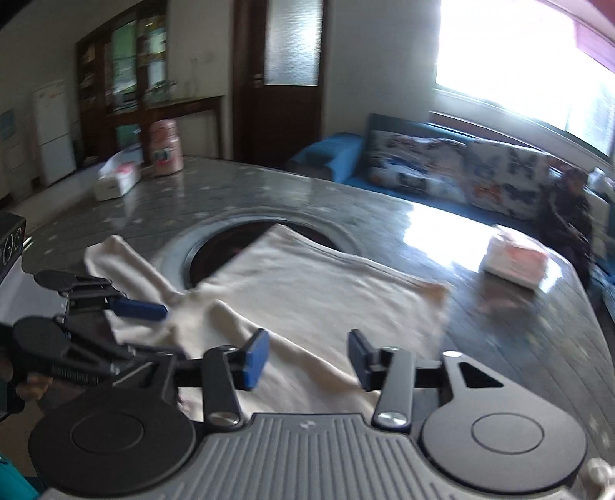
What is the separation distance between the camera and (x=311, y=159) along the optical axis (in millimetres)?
1326

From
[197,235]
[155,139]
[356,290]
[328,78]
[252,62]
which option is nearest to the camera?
[356,290]

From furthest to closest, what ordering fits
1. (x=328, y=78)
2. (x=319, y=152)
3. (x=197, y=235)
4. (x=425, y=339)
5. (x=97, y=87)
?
(x=97, y=87) > (x=328, y=78) > (x=319, y=152) > (x=197, y=235) > (x=425, y=339)

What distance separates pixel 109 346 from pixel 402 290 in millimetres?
333

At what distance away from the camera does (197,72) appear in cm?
207.2

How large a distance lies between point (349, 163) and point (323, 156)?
0.295 meters

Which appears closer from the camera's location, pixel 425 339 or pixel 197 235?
pixel 425 339

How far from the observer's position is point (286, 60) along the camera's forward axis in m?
2.091

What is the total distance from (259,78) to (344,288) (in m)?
2.590

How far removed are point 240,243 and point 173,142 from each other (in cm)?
45.3

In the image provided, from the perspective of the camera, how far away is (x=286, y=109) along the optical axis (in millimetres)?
2216

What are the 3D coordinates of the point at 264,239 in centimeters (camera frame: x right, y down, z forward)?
(-6.6, -4.2, 43.6)

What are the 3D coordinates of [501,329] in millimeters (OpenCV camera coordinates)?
(258, 84, 310)

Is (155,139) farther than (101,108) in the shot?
No

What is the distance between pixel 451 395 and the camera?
6.7 centimetres

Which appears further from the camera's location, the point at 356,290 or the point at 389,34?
the point at 389,34

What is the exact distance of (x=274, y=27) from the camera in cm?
189.7

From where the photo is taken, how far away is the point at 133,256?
0.383 meters

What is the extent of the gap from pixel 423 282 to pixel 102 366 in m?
0.373

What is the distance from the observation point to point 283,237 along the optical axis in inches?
17.59

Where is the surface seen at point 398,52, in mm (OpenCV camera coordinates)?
(634, -1489, 1499)

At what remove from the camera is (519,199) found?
141.6cm

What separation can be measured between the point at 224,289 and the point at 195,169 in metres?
0.533
